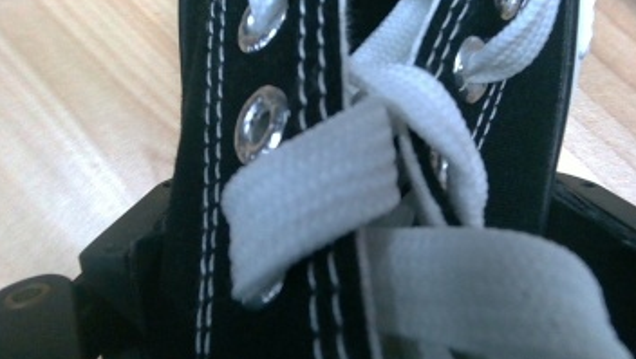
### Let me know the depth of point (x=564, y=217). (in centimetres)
7.6

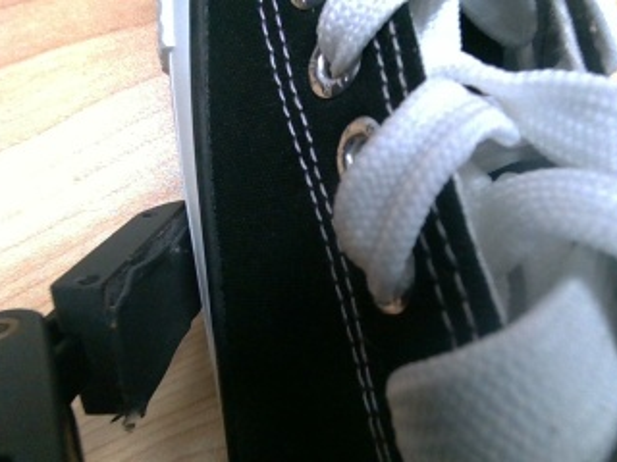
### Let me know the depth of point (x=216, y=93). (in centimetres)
7.4

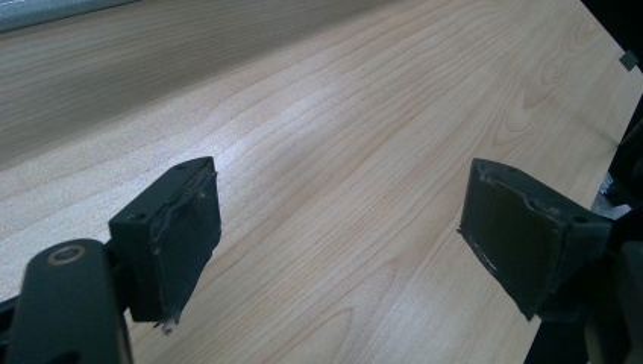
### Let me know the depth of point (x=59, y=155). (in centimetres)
13.9

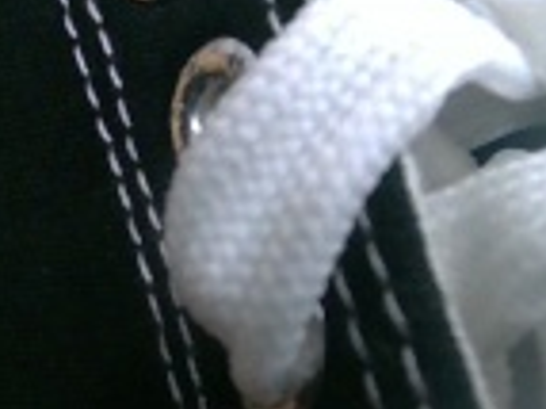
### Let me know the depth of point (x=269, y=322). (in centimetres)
5.8

